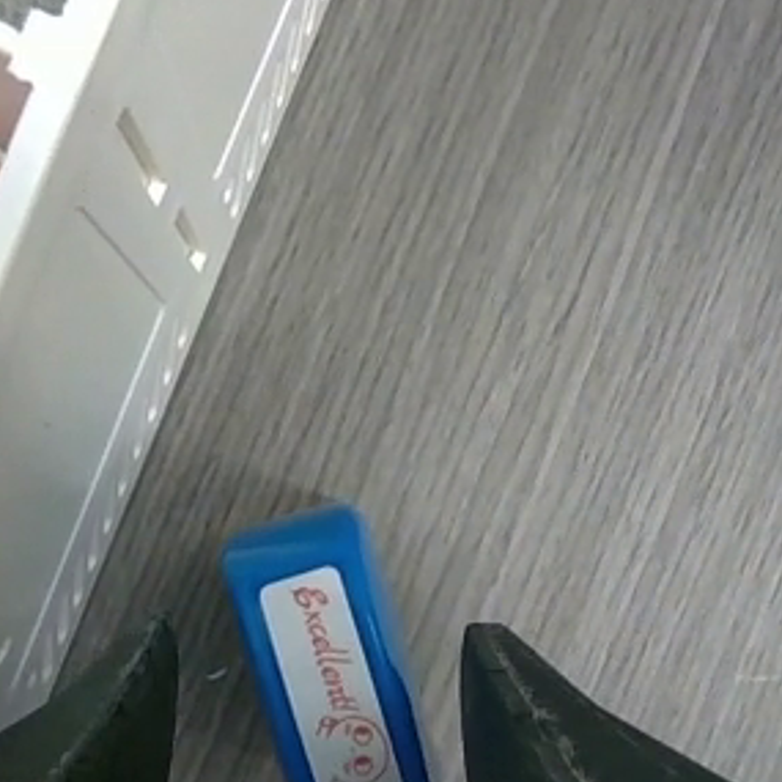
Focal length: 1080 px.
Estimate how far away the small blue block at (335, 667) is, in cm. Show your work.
Physical size ~ 1.7 cm
Edges: (258, 689), (393, 651)
Size in pixels = sqrt((393 - 258)**2 + (689 - 651)**2) = 140 px
Distance from the camera = focal length * physical size / size in pixels = 1080 * 1.7 / 140 = 13.1 cm
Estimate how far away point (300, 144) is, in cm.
18.1
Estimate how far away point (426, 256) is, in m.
0.181
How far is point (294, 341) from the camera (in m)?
0.181
